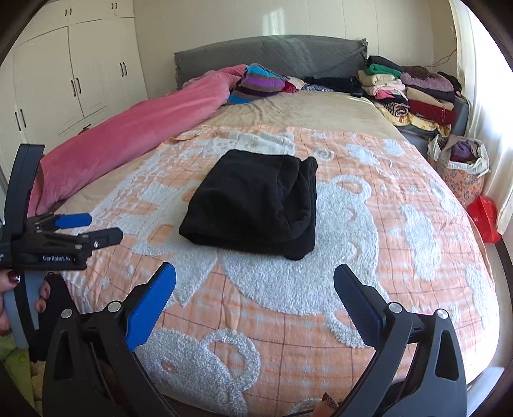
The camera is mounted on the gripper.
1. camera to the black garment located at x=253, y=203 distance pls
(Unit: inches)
10.9 in.
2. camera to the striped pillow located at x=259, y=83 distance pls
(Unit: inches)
42.4 in.
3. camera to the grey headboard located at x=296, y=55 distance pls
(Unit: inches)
58.7 in.
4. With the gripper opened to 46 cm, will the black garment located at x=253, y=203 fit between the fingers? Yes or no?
Yes.
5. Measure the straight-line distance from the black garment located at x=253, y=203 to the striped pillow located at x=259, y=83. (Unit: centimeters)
113.9 cm.
